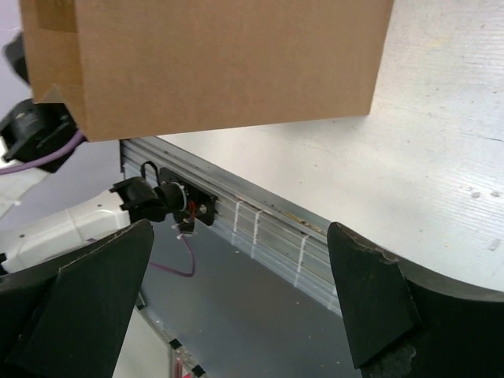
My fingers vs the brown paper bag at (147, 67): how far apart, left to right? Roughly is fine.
Left 0.05 meters.
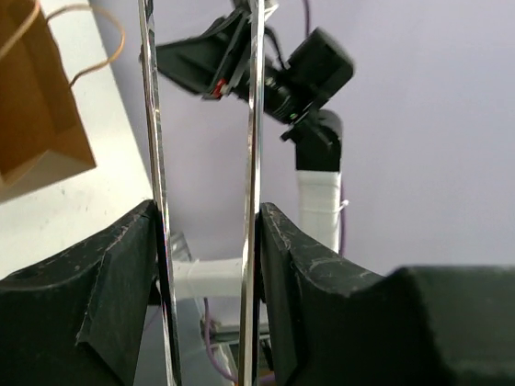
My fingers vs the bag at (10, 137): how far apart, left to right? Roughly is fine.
Left 0.25 meters.
